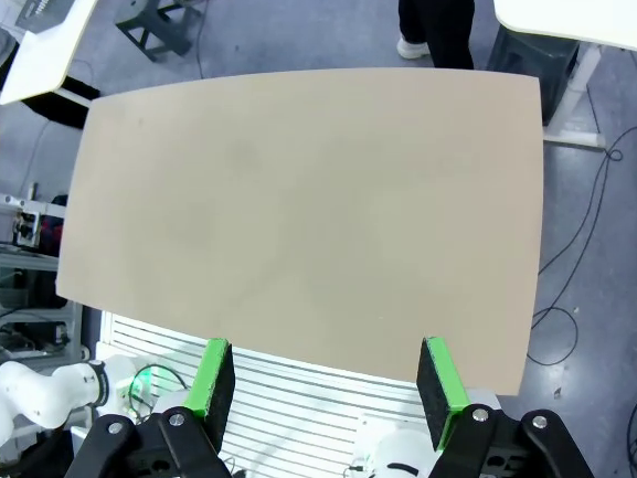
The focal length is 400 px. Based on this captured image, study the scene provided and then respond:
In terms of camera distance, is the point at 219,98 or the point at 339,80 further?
the point at 219,98

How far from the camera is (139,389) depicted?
997 mm

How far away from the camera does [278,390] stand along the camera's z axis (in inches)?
35.17

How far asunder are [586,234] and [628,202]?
0.834 ft

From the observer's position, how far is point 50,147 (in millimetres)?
2426

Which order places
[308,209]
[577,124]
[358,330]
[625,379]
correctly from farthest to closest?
1. [577,124]
2. [625,379]
3. [308,209]
4. [358,330]

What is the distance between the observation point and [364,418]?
2.678 feet

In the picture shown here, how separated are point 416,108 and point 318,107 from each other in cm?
20.1

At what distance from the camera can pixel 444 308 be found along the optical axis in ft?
2.21

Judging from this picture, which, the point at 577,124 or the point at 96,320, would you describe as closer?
the point at 577,124

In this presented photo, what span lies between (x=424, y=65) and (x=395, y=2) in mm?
409

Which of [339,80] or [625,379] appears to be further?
[625,379]

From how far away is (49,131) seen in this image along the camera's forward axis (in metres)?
2.46

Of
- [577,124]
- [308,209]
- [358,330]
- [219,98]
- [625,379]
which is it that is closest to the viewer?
[358,330]

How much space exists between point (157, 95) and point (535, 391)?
166.4cm

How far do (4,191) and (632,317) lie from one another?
4.19m

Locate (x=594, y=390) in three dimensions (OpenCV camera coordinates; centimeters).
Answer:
(111.6, 60.1, 126.1)

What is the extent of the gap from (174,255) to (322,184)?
372 millimetres

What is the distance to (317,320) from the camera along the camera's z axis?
2.433ft

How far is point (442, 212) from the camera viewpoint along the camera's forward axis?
69.3 centimetres

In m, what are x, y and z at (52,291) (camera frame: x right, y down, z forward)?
(-1.594, 0.309, 2.021)

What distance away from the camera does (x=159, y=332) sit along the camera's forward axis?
1.02m

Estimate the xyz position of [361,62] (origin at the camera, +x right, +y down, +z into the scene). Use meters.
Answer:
(0.202, -0.827, 1.749)
